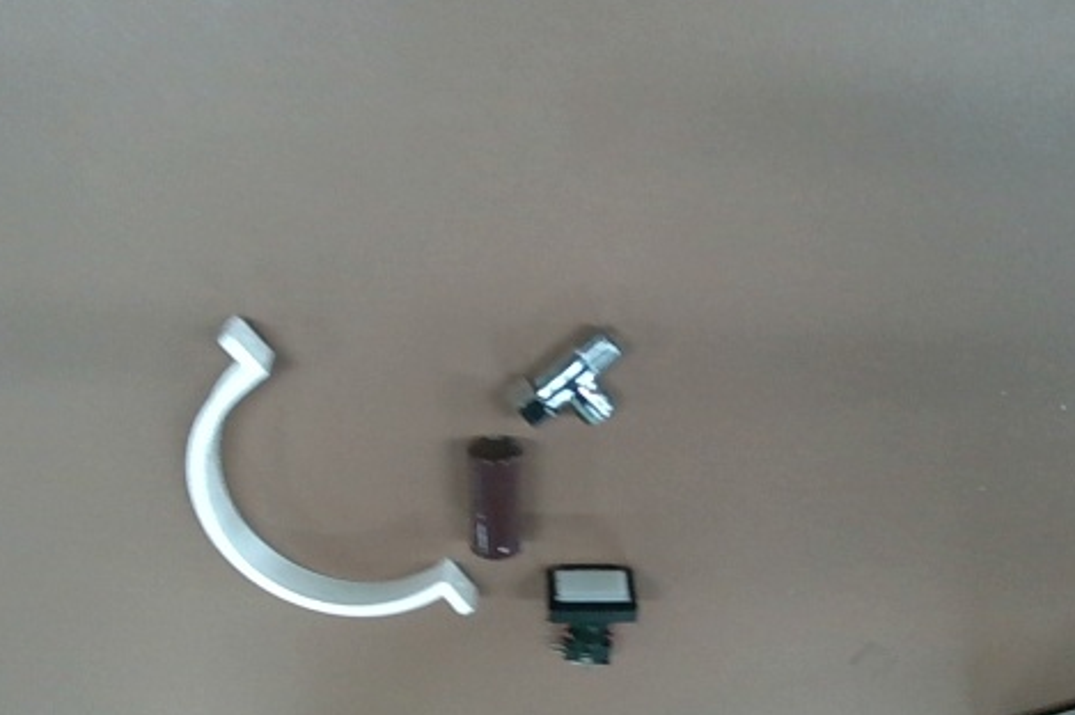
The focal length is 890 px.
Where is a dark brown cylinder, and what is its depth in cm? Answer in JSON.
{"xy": [496, 457], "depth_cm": 45.6}
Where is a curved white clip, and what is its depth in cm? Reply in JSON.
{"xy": [262, 564], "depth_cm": 49.0}
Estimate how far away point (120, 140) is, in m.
0.405
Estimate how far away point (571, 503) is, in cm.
49.5
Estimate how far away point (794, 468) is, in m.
0.489
